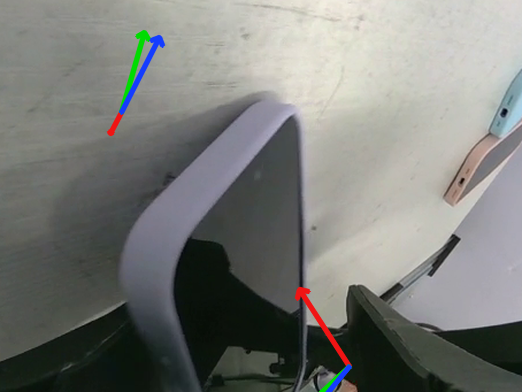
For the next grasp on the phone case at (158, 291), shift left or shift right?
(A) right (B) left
B
